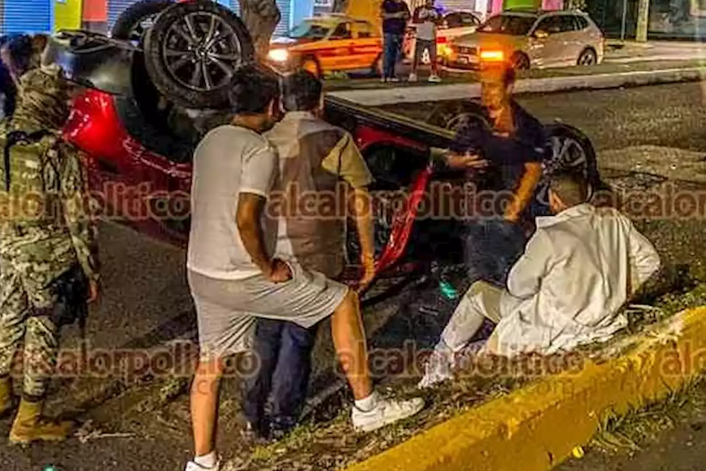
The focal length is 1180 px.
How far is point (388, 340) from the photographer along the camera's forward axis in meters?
6.47

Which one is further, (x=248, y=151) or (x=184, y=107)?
(x=184, y=107)

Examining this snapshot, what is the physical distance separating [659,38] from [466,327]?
42964mm

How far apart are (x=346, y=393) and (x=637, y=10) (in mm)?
41675

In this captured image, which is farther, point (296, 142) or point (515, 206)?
point (515, 206)

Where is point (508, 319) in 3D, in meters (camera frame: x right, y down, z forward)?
(0.68, 0.37, 5.18)

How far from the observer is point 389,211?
6.78 metres

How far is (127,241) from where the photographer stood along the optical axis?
333 inches

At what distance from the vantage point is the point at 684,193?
36.9ft

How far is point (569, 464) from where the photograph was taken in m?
4.53

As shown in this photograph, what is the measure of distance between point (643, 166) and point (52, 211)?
8.98 metres

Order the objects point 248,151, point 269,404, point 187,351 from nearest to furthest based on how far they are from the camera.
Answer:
point 248,151 → point 269,404 → point 187,351

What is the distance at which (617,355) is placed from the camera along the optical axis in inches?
194

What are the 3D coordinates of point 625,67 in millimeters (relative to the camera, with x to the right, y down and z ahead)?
(6229, -3841, 26981)

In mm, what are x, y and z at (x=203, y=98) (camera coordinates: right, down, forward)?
(-865, -793, 6823)

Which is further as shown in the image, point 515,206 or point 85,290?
point 515,206

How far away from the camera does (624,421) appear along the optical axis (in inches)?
191

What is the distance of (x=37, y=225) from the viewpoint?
15.6 ft

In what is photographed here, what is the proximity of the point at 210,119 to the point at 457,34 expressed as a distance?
2267cm

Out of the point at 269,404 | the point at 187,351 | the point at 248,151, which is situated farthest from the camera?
the point at 187,351

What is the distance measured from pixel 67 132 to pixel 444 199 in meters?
2.19

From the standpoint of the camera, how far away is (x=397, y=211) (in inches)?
267

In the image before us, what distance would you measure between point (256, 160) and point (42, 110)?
1.11 metres
